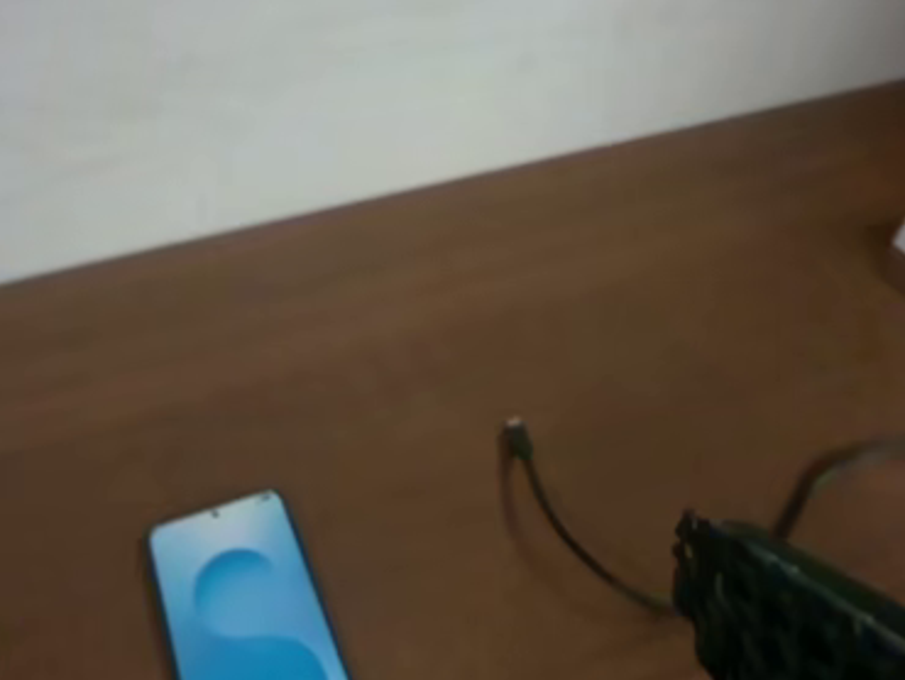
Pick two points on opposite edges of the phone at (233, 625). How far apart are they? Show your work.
True span ≈ 7.4 cm
Opposite edges: (172, 645), (319, 599)
Span in the image = √((319 - 172)² + (645 - 599)²) = 154 px
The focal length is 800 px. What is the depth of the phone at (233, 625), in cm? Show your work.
Depth = focal length · true span / span in the image = 800 · 7.4 / 154 = 38.4 cm
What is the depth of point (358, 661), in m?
0.379
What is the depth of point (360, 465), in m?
0.461
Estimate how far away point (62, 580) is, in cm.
40.9
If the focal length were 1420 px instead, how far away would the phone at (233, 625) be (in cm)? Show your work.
Depth = focal length · true span / span in the image = 1420 · 7.4 / 154 = 68.2 cm
